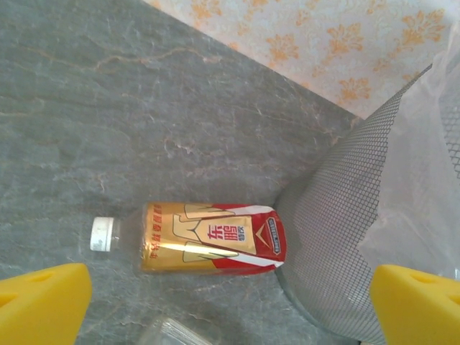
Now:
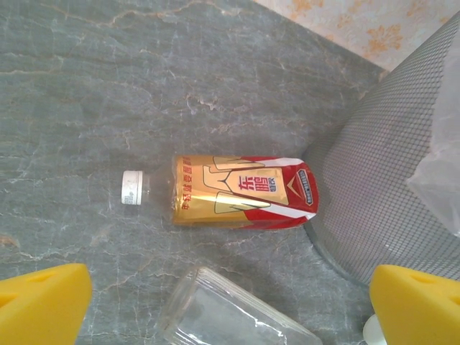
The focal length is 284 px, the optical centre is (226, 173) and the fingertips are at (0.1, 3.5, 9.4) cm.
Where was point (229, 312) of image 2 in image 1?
out of view
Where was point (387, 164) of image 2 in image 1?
[352, 216]
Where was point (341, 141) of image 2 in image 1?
[313, 187]
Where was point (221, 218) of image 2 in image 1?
[189, 266]
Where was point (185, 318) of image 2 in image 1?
out of view
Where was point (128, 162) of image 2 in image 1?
[101, 205]
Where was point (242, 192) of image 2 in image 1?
[211, 242]
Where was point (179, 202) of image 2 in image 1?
[147, 251]
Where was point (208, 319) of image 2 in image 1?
out of view
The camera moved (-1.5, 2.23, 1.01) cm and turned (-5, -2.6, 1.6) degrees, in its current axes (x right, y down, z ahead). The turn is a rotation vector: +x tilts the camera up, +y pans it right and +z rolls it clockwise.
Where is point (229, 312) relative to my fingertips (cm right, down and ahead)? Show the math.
Same point in image 1: out of view, so can't triangulate
Estimated depth ≈ 23.8 cm
Right of the camera ≈ 0.2 cm
Down from the camera ≈ 11.8 cm
From the fingertips = (right, down, depth) − fingertips = (0.2, 11.8, 23.8) − (0.1, 3.5, 9.4) = (0.1, 8.3, 14.4) cm
Between the fingers? no
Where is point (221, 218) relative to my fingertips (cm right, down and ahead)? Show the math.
Same point in image 1: (189, 266)
Lens distortion: small
Corrected for the turn = (189, 266) rotated by (5, 2.6, -1.6) degrees = (205, 240)
Shift in y = 240 − 218 = 22 px
Pixels from centre = 240 − 173 = 67 px
Depth = (focal length × move down − pixels from centre × move ahead) / shift = (284 × 2.23 − 67 × 1.01) / 22 = (633.32 − 67.67) / 22 = 565.65 / 22 = 25.7 cm
Right of the camera = (x − centre x) × depth / focal length = (221 − 226) × 25.7 / 284 = -0.5 cm
Down from the camera = (y − centre y) × depth / focal length = (218 − 173) × 25.7 / 284 = 4.1 cm
From the fingertips = (right, down, depth) − fingertips = (-0.5, 4.1, 25.7) − (0.1, 3.5, 9.4) = (-0.6, 0.6, 16.3) cm
Between the fingers? no
